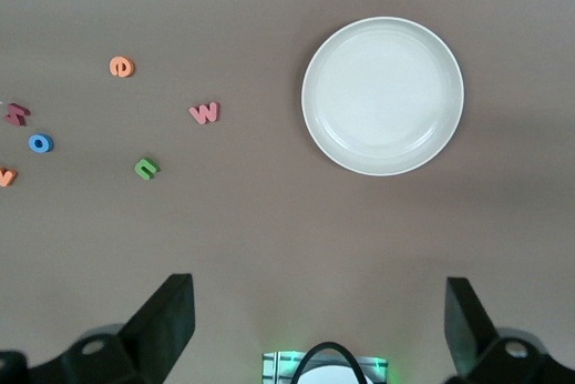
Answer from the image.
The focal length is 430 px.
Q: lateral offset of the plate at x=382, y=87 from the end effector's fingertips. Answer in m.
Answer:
Maybe 0.053 m to the right.
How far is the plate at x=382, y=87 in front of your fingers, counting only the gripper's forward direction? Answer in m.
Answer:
Still 0.385 m.
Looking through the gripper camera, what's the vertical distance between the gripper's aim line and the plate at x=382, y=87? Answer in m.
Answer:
It's 0.070 m up.
